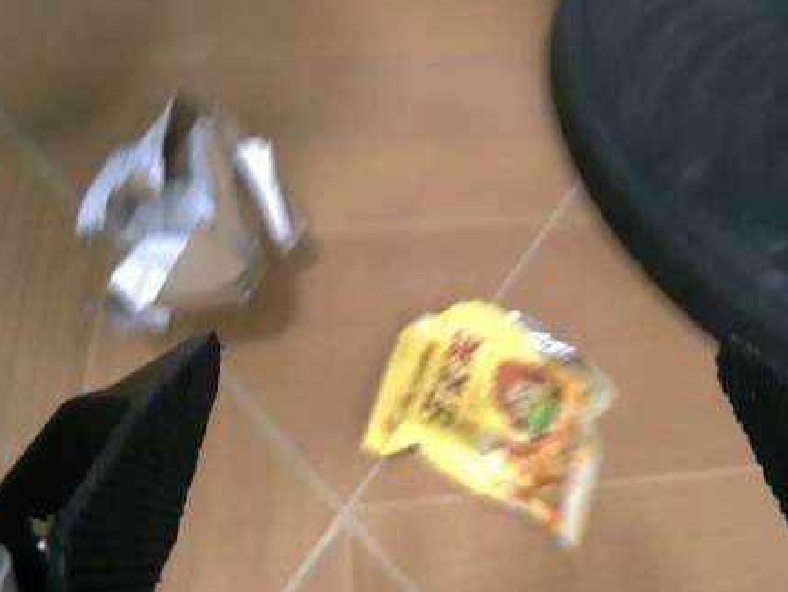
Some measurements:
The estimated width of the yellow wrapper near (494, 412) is 13 cm.
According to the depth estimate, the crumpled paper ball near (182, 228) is 30 cm from the camera.
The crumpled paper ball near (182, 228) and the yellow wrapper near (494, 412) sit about 19 cm from each other.
